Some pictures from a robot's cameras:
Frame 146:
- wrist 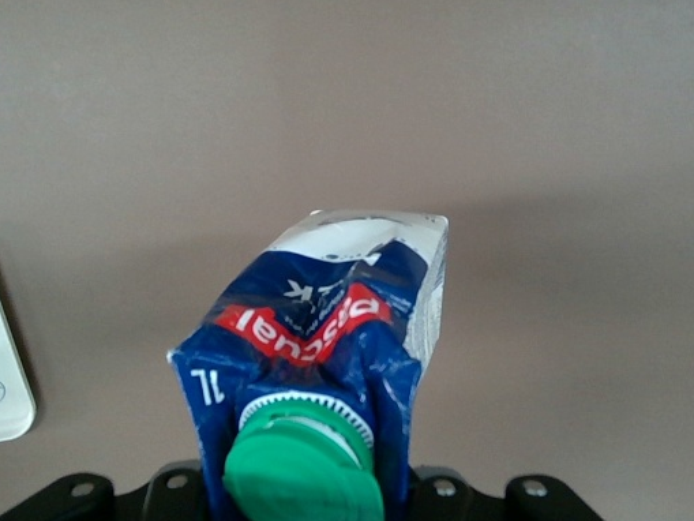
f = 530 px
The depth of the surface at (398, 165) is 49.4 cm.
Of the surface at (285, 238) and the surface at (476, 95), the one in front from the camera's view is the surface at (285, 238).
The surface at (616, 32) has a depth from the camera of 47.0 cm.
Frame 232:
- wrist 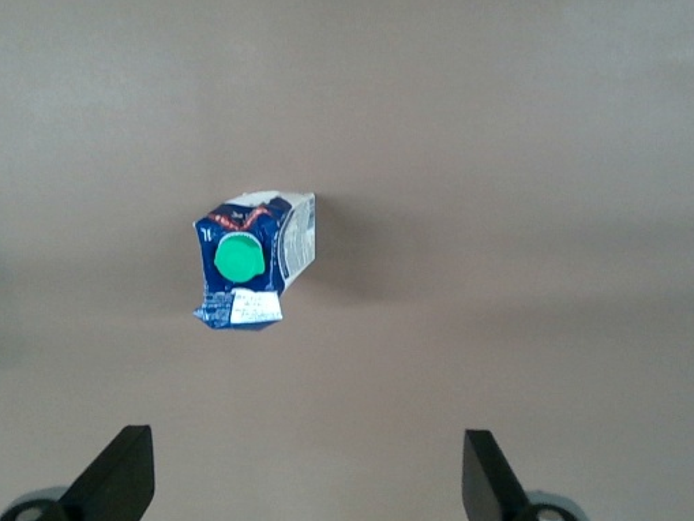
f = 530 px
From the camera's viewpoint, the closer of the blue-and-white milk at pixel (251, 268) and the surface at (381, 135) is the blue-and-white milk at pixel (251, 268).
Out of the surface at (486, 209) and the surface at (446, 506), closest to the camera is the surface at (486, 209).
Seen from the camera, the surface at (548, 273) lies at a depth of 54.4 cm.
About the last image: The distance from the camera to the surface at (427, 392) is 58.3 cm.
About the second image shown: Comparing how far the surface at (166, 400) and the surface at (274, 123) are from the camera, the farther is the surface at (166, 400).
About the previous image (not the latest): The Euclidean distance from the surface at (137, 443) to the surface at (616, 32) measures 62.2 cm.
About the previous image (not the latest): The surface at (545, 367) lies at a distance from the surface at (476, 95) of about 28.8 cm.
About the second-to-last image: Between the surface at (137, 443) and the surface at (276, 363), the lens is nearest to the surface at (276, 363).
